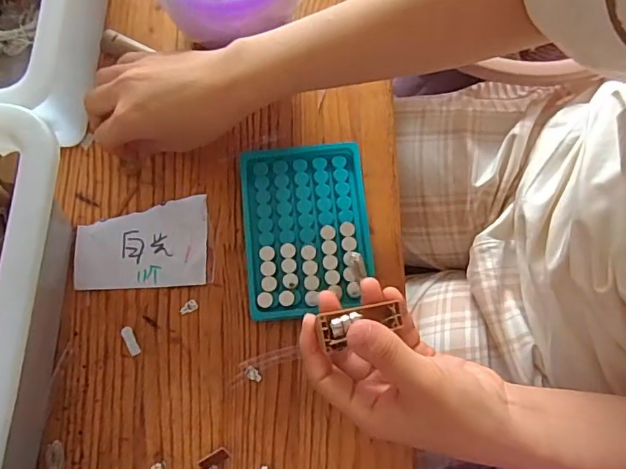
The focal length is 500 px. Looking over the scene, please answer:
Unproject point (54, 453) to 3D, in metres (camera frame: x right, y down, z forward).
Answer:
(-0.177, 0.150, 0.339)

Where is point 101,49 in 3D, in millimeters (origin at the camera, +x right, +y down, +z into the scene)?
(-179, -157, 419)

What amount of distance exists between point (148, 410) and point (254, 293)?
11.2cm

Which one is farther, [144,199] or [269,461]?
[144,199]

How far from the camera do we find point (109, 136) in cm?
34.0

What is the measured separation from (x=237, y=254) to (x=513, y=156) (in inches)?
9.63

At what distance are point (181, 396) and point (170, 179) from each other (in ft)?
0.55

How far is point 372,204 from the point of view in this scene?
0.40m

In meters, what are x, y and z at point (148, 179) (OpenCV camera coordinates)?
(-0.132, -0.044, 0.396)

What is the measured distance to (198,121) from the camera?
339 mm

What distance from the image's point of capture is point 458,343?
0.41m

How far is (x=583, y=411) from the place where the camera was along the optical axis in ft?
0.93

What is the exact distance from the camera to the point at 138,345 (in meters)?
0.36

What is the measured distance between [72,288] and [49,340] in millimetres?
40

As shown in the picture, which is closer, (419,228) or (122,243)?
(122,243)

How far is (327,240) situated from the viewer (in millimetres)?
375

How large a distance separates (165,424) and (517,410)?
0.769 feet

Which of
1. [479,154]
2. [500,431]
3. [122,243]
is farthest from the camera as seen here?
[479,154]

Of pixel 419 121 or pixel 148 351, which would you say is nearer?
pixel 148 351

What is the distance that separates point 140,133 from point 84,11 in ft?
0.45

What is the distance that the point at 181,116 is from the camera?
1.098 ft

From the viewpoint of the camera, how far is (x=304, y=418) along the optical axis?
1.163 feet

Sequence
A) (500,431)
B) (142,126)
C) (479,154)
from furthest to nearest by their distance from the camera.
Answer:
(479,154)
(142,126)
(500,431)
